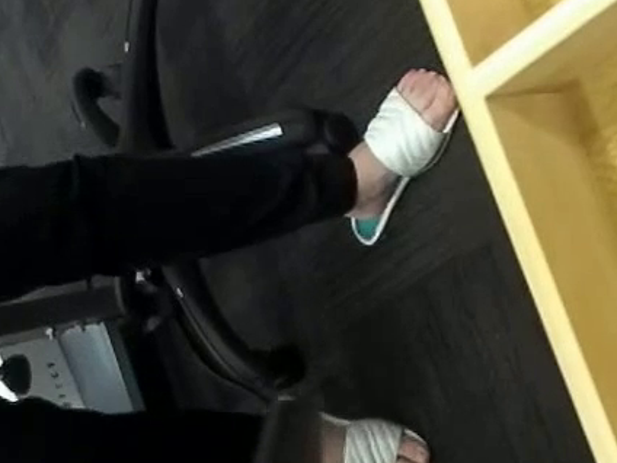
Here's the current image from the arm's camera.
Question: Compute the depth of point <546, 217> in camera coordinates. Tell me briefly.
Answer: 0.27 m or so.

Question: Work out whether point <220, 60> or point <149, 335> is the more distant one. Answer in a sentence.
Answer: Point <149, 335> is the farther one.

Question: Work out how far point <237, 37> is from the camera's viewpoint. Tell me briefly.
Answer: 1.53 m, roughly.

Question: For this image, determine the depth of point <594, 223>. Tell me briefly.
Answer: 0.28 m.

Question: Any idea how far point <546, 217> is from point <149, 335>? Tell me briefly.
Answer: Best guess: 1.69 m.

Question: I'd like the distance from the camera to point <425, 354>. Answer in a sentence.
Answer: The depth is 1.29 m.

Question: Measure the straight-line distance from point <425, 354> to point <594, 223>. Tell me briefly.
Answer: Looks like 1.02 m.

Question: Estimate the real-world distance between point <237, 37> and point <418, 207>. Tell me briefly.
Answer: Around 0.42 m.

